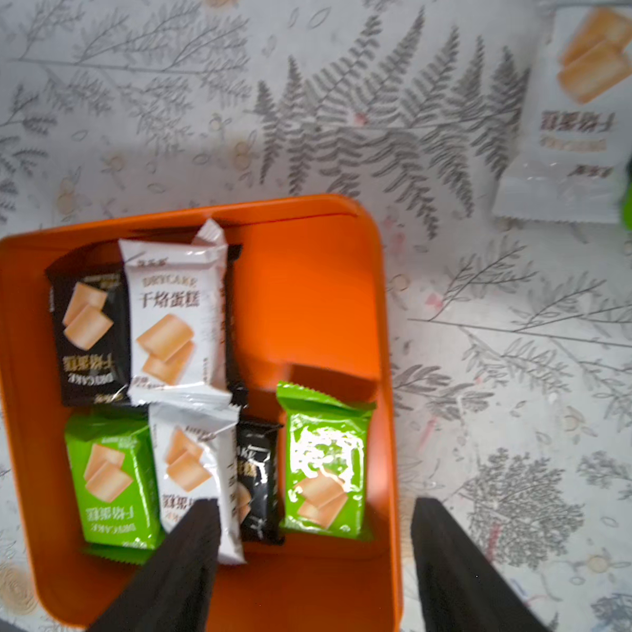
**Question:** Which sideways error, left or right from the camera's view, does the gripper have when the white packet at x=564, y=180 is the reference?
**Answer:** left

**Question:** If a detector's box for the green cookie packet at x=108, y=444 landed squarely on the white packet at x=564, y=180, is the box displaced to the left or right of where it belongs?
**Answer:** right

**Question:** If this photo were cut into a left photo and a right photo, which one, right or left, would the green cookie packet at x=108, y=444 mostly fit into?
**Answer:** left

